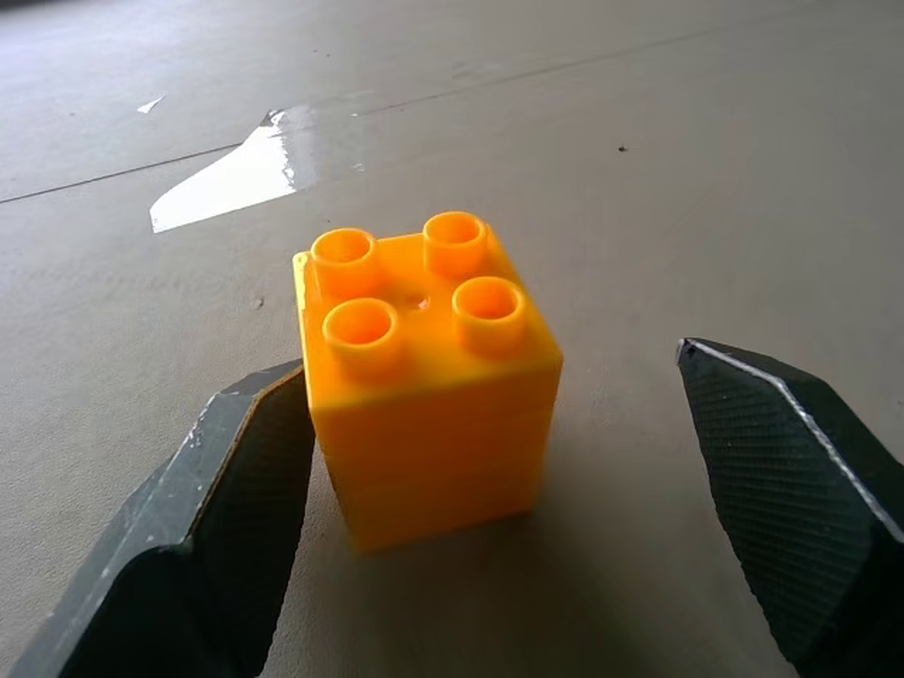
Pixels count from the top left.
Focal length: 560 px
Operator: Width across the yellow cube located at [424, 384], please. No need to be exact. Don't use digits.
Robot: Three centimetres.
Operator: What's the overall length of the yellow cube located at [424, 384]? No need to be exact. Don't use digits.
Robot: Five centimetres.
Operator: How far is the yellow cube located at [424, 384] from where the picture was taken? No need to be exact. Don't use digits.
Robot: Seven centimetres.
